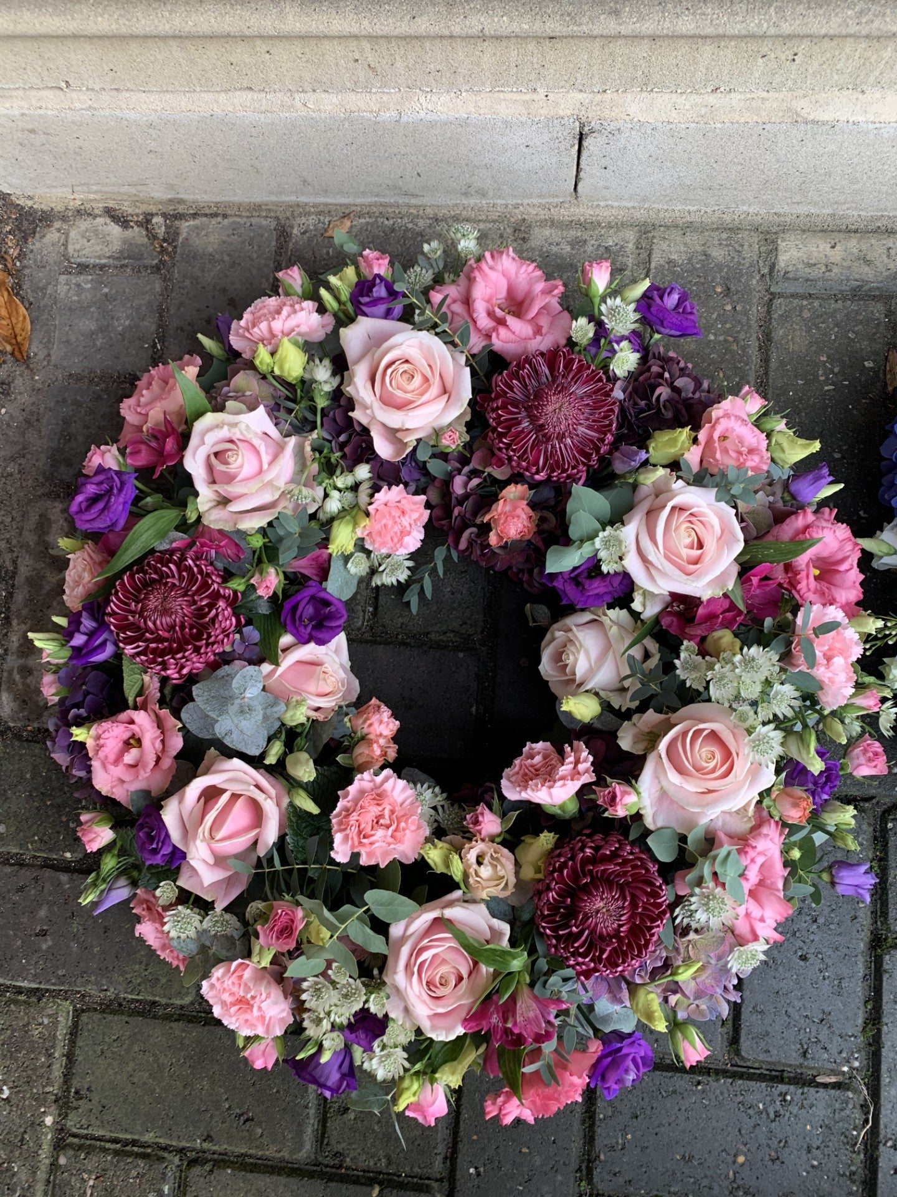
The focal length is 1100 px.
Give me a length estimate for the green leaf at pixel <142, 538>. I need it in centimeters.
About 7.3 centimeters.
is the pale pink rose bloom at pixel <224, 825> over 5 centimeters wide
Yes.
How wide is the dark red chrysanthemum bloom at pixel <600, 904>, for grasping purposes? I need it in centimeters.
About 9.1 centimeters.
Can u tell how long the purple lisianthus flower at pixel <590, 584> is
I need it in centimeters.
About 6.0 centimeters.
